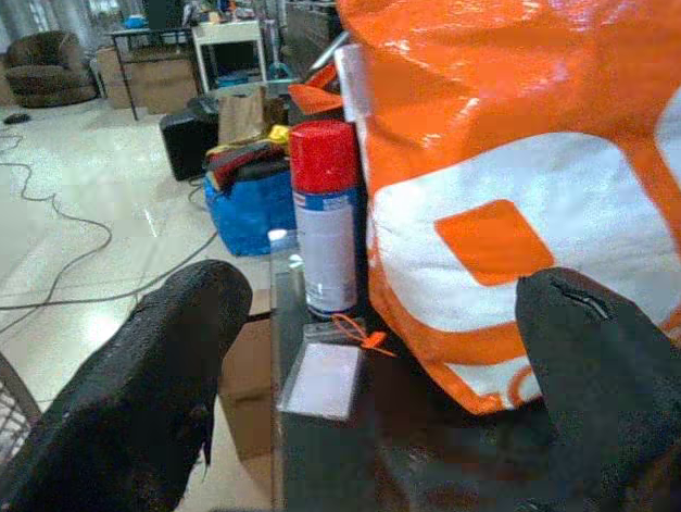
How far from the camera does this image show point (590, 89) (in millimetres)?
230

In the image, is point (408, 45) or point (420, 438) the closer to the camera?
point (408, 45)

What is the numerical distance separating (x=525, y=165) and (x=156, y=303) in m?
0.23

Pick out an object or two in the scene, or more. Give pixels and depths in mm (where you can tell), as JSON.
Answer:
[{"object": "red-capped spray can", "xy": [326, 222], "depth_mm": 395}, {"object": "small clear card sleeve", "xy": [319, 378]}]

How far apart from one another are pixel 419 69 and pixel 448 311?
0.16 meters

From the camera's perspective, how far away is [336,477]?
31.3 centimetres

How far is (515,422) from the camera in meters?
0.34

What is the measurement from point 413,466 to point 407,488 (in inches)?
0.65

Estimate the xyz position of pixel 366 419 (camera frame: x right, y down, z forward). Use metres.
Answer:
(0.020, 0.130, 0.350)

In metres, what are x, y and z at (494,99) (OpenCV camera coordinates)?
(0.084, -0.085, 0.239)

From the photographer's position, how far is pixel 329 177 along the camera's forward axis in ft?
1.23

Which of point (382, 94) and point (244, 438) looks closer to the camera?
point (382, 94)

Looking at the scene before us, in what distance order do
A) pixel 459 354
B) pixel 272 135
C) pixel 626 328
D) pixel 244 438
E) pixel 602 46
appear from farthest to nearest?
pixel 272 135, pixel 244 438, pixel 459 354, pixel 602 46, pixel 626 328

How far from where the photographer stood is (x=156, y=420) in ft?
0.21

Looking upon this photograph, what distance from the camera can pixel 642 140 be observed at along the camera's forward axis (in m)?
0.24

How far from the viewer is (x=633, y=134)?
9.53 inches

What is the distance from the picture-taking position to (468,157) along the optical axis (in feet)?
0.84

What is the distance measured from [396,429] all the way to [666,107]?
0.27 m
